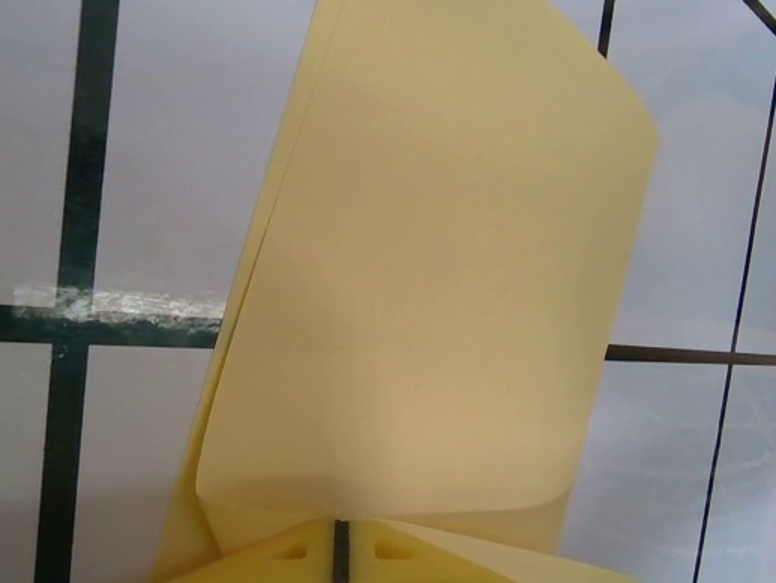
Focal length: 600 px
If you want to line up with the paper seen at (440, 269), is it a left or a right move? right
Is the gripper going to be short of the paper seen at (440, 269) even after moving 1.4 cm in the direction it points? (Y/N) Y
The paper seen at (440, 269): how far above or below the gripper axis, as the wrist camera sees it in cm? 3.6 cm up
